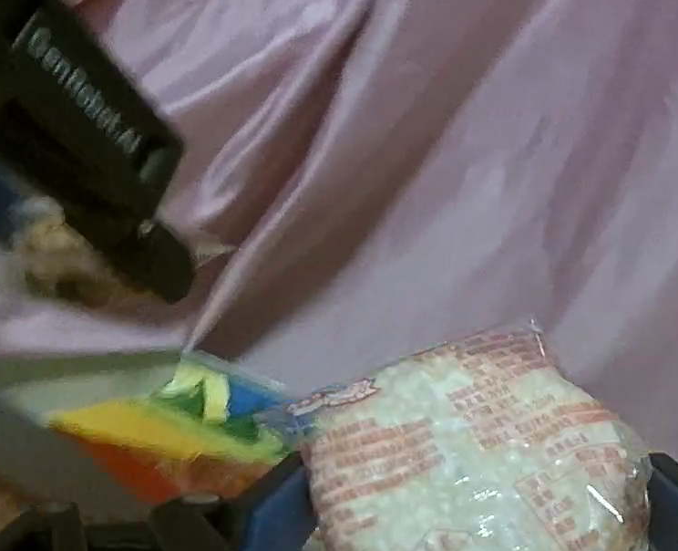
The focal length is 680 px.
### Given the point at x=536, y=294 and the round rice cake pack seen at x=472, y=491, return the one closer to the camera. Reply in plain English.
The closer one is the round rice cake pack seen at x=472, y=491.

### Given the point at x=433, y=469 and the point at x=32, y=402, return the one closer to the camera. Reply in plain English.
The closer one is the point at x=433, y=469.

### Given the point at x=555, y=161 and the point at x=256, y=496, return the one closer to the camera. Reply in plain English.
The closer one is the point at x=256, y=496.

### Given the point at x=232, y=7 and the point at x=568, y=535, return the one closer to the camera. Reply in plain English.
The closer one is the point at x=568, y=535.

